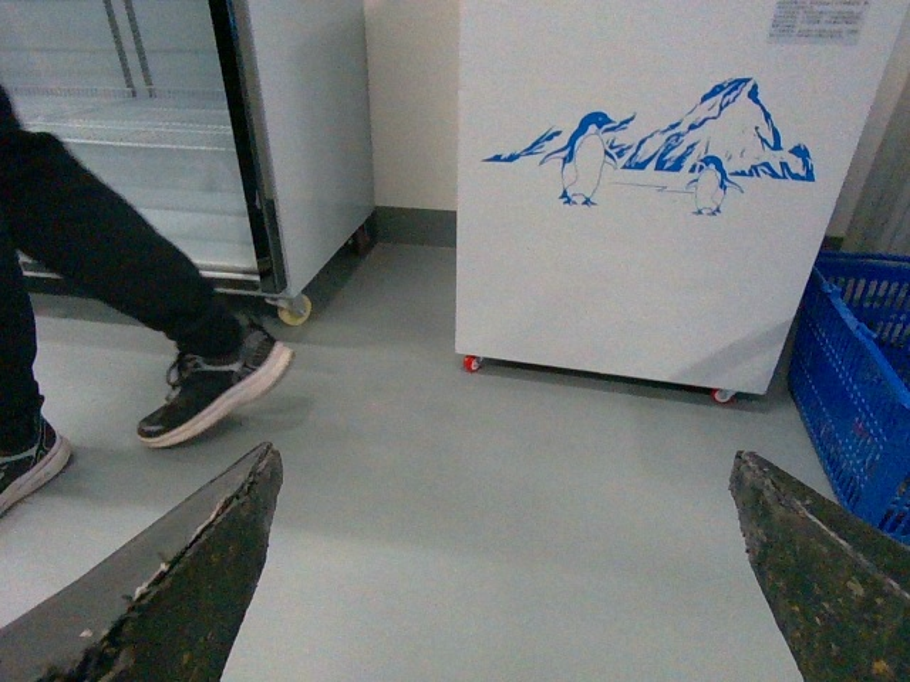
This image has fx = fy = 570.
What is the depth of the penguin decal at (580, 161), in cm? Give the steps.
True size ≈ 11.5 cm
Opposite edges: (562, 192), (608, 115)
Size in pixels = √((608 - 562)² + (192 - 115)²) = 90 px
Depth = focal length · true size / size in pixels = 570 · 11.5 / 90 = 72.8 cm
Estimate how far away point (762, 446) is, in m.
0.89
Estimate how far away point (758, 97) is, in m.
0.69
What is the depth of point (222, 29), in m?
0.83
